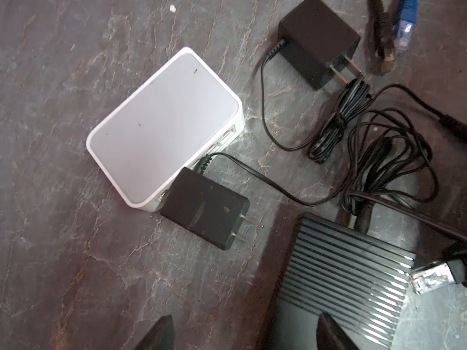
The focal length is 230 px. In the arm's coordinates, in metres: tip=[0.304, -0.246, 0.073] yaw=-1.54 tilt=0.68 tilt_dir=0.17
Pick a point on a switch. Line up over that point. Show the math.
Switch: at (336, 264)
Spot straight below the gripper: (253, 296)
Offset right in the image ≈ 0.050 m
Offset up in the image ≈ 0.022 m
Image right, in the arm's axes = (cos(yaw), sin(yaw)) = (cos(-1.54), sin(-1.54)) = (0.031, -1.000)
Image up, in the arm's axes = (-sin(yaw), cos(yaw)) = (1.000, 0.031)
Move = offset right × image right + offset up × image up = 0.050 × (0.031, -1.000) + 0.022 × (1.000, 0.031) = (0.024, -0.049) m
New position = tip + move = (0.304, -0.246) + (0.024, -0.049) = (0.328, -0.295) m
Length of the move = √(0.024² + (-0.049)²) = 0.055 m
Lined up to begin with (within 0.02 m)? 0.055 ≥ 0.02, so no
